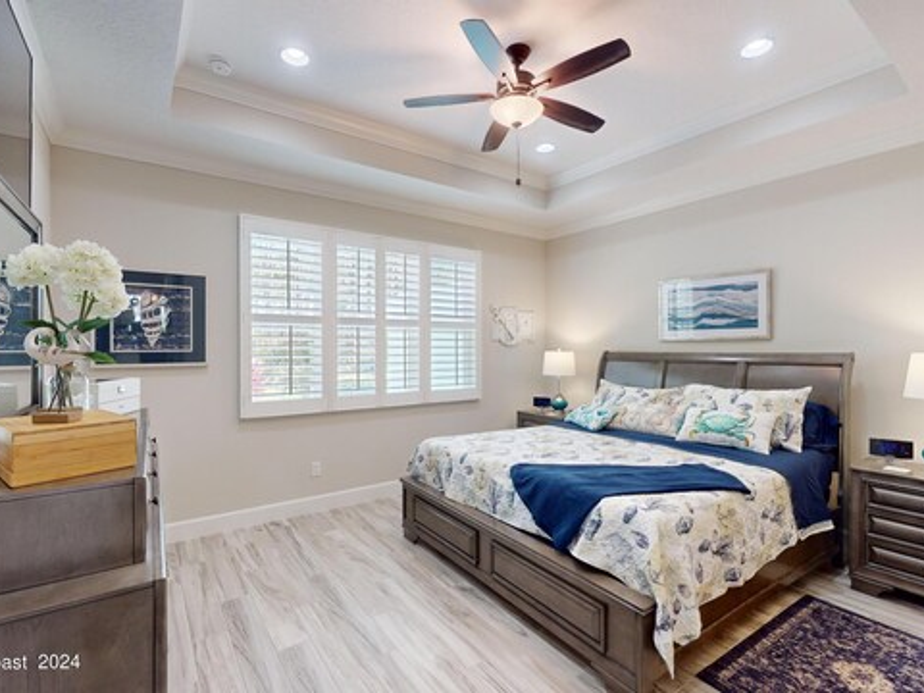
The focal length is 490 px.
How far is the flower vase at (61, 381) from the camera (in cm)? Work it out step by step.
Edge pixels: (48, 327), (55, 423)
Actual size: about 25.9 cm
Size in the image = sqrt((55 - 48)^2 + (423 - 327)^2) = 96 px
Depth = focal length * actual size / size in the image = 490 * 25.9 / 96 = 132.2 cm
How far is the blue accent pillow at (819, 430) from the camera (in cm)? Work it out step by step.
Edge pixels: (822, 403), (822, 452)
Actual size: about 32.2 cm
Size in the image = 452 - 403 = 49 px
Depth = focal length * actual size / size in the image = 490 * 32.2 / 49 = 322.0 cm
